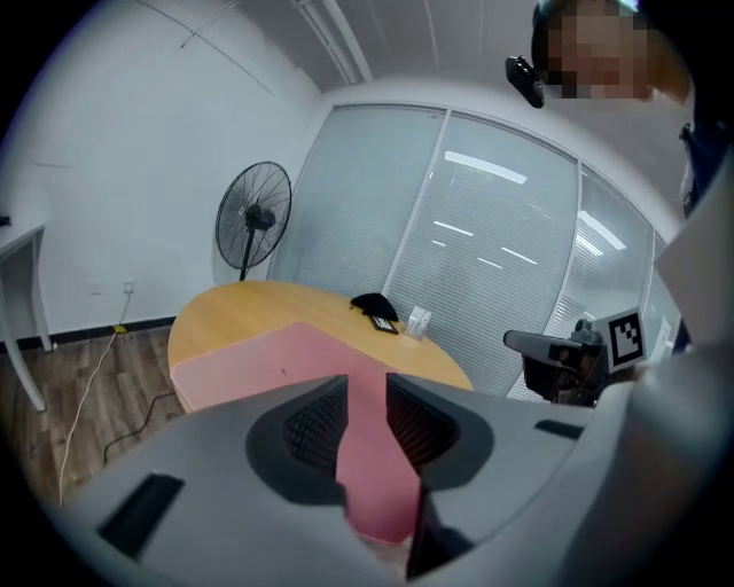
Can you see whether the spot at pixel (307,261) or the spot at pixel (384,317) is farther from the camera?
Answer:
the spot at pixel (307,261)
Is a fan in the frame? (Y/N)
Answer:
Y
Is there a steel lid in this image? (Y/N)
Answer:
N
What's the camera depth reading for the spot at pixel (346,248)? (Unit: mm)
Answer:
1162mm
